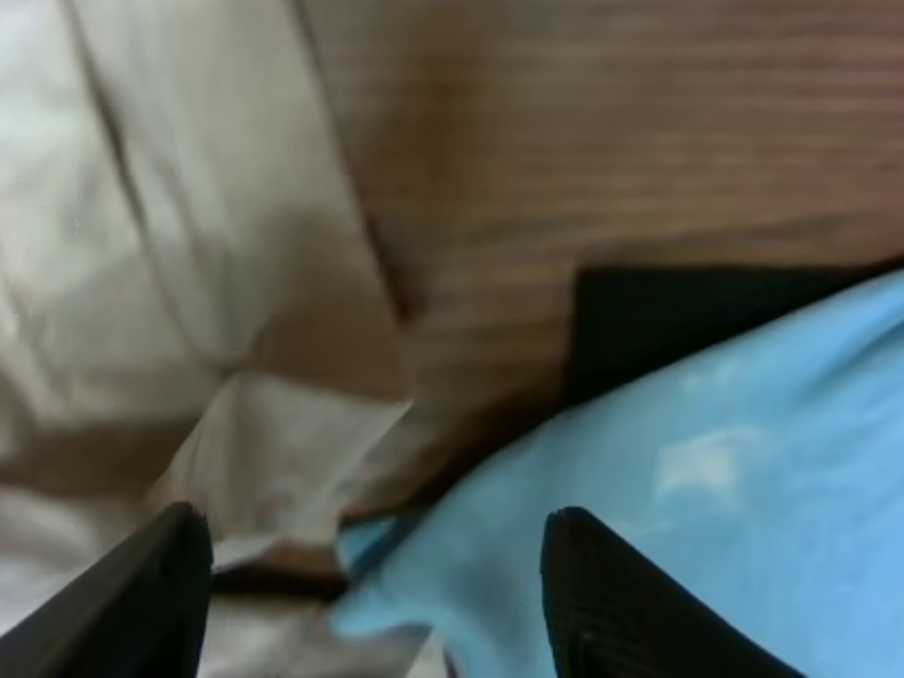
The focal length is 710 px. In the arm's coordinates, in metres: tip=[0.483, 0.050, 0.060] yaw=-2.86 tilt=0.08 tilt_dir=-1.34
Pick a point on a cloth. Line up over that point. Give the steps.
Cloth: pixel (40, 328)
Going straight down, the gripper lands at: (373, 343)
Offset right in the image: about -0.075 m
Offset up in the image: about 0.002 m
Image right, in the arm's axes = (cos(yaw), sin(yaw)) = (cos(-2.86), sin(-2.86)) = (-0.961, -0.278)
Image up, in the arm's axes = (-sin(yaw), cos(yaw)) = (0.278, -0.961)
Move = offset right * image right + offset up * image up = -0.075 * (-0.961, -0.278) + 0.002 * (0.278, -0.961) = (0.073, 0.019) m
New position = tip + move = (0.483, 0.050) + (0.073, 0.019) = (0.556, 0.069) m
Length of the move = sqrt(0.073^2 + 0.019^2) = 0.075 m
Lined up before moving (within 0.02 m)? 0.075 >= 0.02, so no
